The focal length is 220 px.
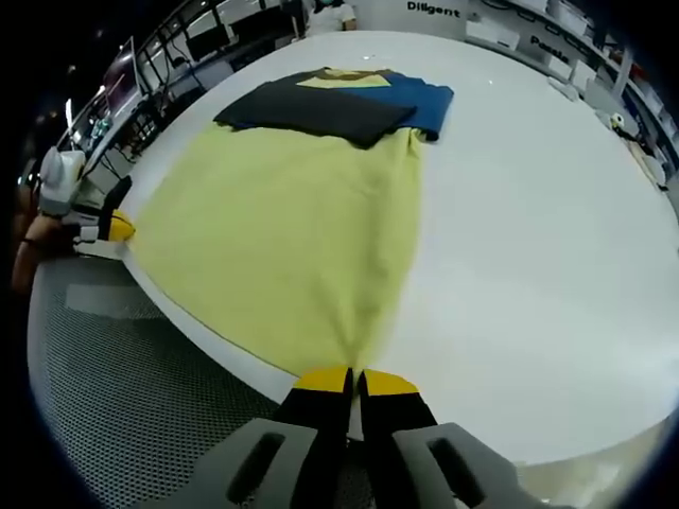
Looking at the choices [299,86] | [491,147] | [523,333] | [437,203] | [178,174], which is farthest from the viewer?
[299,86]

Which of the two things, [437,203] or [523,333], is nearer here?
[523,333]

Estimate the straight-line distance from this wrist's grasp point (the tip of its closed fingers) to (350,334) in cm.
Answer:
1.9

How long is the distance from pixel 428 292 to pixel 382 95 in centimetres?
25.3

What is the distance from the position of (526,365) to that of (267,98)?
449mm

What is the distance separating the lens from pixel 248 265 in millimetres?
156

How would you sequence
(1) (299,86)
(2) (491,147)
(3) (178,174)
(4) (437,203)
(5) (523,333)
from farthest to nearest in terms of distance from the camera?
(1) (299,86) → (3) (178,174) → (2) (491,147) → (4) (437,203) → (5) (523,333)

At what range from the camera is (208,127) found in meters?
0.272

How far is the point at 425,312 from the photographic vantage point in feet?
0.430

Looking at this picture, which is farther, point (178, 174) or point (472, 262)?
point (178, 174)

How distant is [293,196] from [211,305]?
0.110 meters

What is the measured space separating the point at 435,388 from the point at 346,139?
22.4 centimetres

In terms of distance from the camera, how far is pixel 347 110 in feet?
0.703

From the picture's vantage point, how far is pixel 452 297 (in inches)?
5.21

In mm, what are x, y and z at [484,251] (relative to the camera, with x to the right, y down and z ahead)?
(95, -10, 141)

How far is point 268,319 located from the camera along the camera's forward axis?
13.8 cm

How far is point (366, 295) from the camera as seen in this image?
0.137 meters

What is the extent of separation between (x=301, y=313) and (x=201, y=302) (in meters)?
0.090

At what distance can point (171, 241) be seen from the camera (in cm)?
18.0

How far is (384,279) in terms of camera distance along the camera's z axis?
0.140 m

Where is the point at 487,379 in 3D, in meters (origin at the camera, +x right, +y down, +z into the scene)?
(0.085, 0.071, 0.109)

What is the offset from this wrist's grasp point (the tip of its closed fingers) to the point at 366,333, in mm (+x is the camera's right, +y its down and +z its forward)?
(-3, -15, 1)

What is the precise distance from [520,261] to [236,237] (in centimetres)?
22.7

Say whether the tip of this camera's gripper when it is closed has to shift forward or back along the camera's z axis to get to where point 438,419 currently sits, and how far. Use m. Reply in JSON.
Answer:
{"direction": "back", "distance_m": 0.023}

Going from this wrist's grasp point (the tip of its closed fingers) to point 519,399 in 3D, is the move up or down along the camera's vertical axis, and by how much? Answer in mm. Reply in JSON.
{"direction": "down", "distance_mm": 34}

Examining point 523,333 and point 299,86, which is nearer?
point 523,333

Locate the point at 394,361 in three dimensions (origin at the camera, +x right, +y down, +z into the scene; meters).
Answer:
(0.025, 0.056, 0.122)
